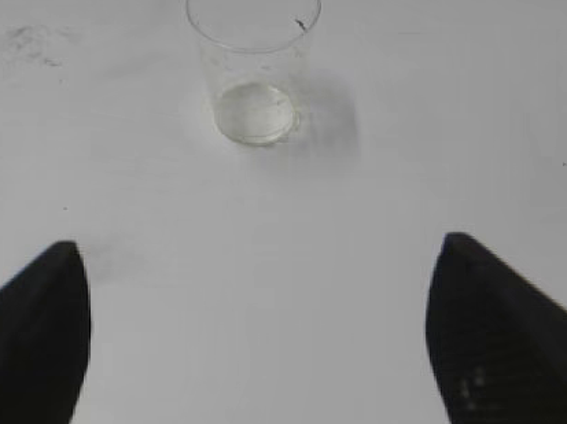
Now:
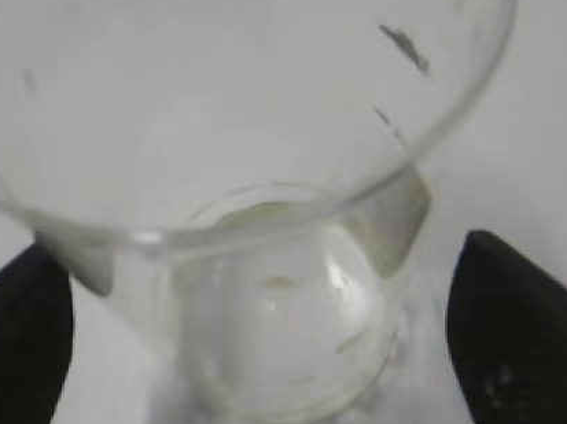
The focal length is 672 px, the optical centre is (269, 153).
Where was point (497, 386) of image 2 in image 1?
on the gripper
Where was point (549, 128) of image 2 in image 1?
[363, 60]
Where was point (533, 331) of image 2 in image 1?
on the gripper
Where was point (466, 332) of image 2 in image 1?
on the gripper
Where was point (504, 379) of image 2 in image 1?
on the gripper
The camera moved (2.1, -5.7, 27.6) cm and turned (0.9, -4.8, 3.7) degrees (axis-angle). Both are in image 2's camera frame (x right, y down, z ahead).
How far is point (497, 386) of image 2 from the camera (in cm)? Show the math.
In image 1: it moves with the camera, so can't triangulate
Estimated depth ≈ 10.4 cm
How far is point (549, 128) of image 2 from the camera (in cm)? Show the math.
In image 1: (363, 60)
Lens distortion: small
With the camera's turn undone = (363, 60) rotated by (-0.9, 4.8, -3.7) degrees = (415, 62)
Shift in x = 415 - 549 = -134 px
Pixels from centre = 415 - 269 = 146 px
Depth = (focal length × move right - pixels from centre × move ahead) / shift = (672 × 2.1 - 146 × 27.6) / (-134) = (1411.2 - 4029.6) / (-134) = -2618.4 / (-134) = 19.5 cm
